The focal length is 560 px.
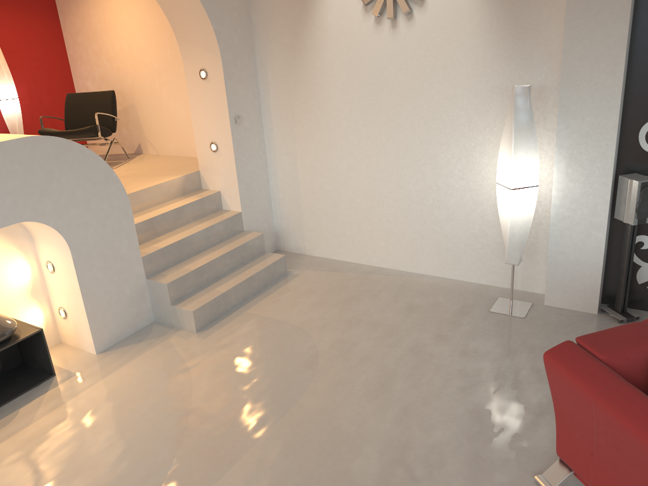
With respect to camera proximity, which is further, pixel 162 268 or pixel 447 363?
pixel 162 268

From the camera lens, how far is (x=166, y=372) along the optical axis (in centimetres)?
411

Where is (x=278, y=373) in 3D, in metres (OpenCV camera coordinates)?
(-0.33, 0.93, 3.99)

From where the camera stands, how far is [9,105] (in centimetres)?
627

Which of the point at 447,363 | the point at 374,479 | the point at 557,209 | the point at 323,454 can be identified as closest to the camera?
the point at 374,479

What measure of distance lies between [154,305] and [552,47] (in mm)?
3781

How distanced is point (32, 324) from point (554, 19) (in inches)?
174

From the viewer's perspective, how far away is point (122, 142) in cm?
708

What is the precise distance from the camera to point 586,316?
14.5 ft

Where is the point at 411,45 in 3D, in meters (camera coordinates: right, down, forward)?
(0.73, -1.66, 4.70)

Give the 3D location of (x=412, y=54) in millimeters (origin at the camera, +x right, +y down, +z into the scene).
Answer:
(748, -1588, 4719)

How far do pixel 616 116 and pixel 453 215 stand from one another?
1554mm

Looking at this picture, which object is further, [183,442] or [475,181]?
[475,181]

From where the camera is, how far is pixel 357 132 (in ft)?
17.2

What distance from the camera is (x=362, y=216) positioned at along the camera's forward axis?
18.2 ft

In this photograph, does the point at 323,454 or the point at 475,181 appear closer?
the point at 323,454

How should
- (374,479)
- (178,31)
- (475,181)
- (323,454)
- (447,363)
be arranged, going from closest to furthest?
(374,479)
(323,454)
(447,363)
(475,181)
(178,31)

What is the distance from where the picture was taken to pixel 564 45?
3.92m

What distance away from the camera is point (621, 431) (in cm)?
234

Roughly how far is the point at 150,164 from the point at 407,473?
15.0 ft

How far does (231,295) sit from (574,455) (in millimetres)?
3069

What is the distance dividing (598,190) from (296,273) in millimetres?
2830

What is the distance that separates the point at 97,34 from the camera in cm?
666
